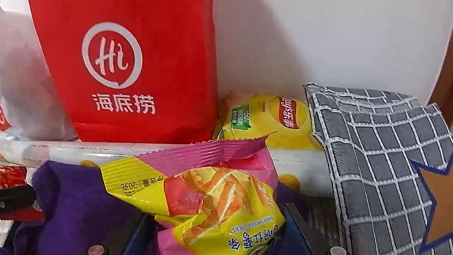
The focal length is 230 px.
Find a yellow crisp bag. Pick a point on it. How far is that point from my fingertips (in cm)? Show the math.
Where the fingertips would meet: at (218, 210), depth ≈ 12.9 cm
Yellow crisp bag: at (250, 116), depth ≈ 31.0 cm
Ahead = object depth − fingertip depth = 31.0 − 12.9 = 18.1 cm
Right of the fingertips ≈ 4.5 cm
Down from the fingertips ≈ -8.0 cm
Straight-line distance = √(ahead² + right² + down²) = √(18.1² + 4.5² + (-8.0)²) = 20.3 cm
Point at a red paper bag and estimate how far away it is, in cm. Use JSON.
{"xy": [125, 26], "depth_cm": 19.5}
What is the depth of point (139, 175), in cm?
9.9
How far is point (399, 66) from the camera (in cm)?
29.1
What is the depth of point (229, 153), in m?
0.122
